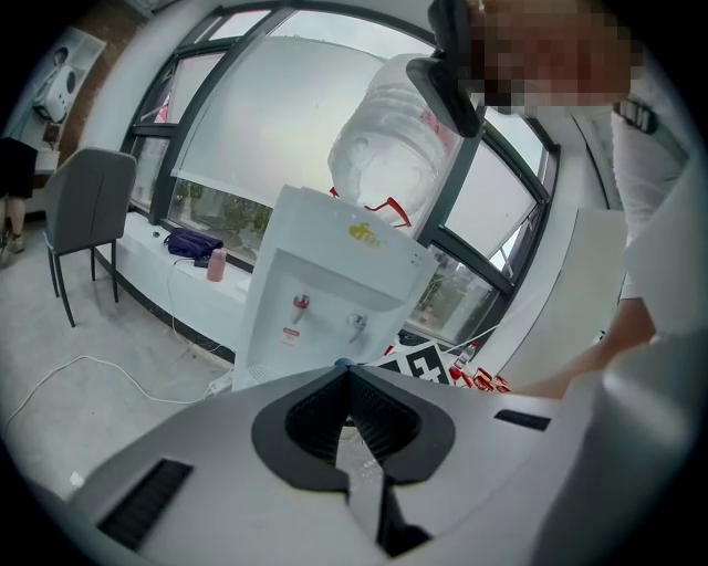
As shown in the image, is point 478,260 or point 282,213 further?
point 478,260

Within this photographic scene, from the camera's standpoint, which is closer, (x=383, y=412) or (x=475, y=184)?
(x=383, y=412)

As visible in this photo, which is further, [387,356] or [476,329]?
[476,329]

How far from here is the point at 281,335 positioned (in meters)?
0.326

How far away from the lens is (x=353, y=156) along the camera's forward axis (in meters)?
0.256

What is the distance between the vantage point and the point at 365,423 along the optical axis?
0.264 feet

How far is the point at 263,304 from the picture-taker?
0.274 m

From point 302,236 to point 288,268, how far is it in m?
0.062

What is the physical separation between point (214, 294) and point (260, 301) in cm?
53.1

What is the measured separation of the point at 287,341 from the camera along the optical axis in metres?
0.333

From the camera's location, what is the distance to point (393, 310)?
30.8 centimetres

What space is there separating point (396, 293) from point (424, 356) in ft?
0.421

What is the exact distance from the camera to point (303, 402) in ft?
0.209

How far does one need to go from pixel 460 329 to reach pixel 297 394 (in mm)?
1553

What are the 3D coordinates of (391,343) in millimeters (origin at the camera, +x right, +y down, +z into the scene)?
(80, 126, 332)

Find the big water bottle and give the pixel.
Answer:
(387,154)

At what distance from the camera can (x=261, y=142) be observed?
69.9 cm

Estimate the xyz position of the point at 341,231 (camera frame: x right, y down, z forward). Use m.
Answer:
(-0.017, -0.076, 0.239)
